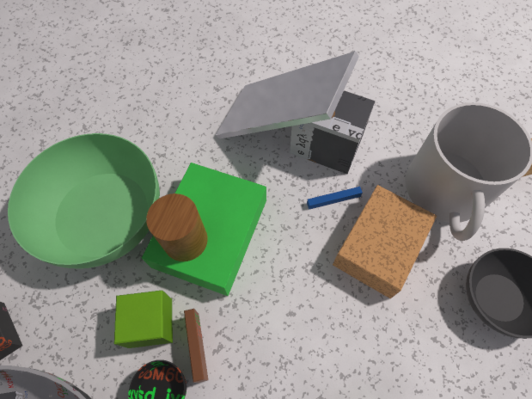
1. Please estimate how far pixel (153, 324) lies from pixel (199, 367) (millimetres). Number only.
54
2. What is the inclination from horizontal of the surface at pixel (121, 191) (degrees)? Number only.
0
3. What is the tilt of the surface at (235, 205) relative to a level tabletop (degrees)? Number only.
0
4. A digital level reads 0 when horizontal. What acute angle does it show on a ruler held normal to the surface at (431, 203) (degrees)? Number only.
0
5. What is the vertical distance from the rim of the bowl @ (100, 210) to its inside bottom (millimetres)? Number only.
47
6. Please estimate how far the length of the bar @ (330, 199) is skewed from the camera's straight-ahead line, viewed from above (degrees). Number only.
77
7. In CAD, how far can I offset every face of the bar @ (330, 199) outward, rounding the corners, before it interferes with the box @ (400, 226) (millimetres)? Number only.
10
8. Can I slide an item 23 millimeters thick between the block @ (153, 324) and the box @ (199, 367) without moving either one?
No
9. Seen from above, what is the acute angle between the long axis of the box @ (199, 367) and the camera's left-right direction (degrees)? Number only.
77
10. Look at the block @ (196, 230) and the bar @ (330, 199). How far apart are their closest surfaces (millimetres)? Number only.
44
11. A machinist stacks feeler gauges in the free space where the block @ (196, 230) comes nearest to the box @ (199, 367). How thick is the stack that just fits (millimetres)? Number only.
25
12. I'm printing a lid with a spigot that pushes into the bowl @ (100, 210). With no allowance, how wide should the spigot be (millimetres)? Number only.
139
